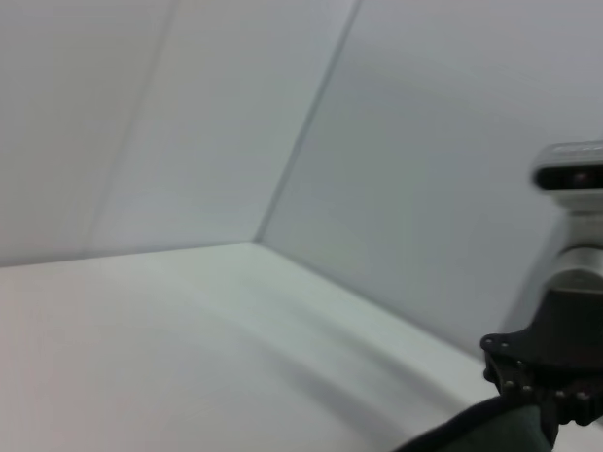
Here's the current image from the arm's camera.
Give the depth of the surface at column 150, row 148 relative to the camera. -> 0.632 meters.
How far from the surface at column 282, row 256 is the surface at column 230, row 293? -> About 0.259 meters.
Distance from camera: which is greater, the surface at column 152, row 70 or the surface at column 299, row 244? -> The more distant is the surface at column 299, row 244.
How far is the surface at column 150, row 148 located from the surface at column 104, row 278? -> They're about 0.145 meters apart.
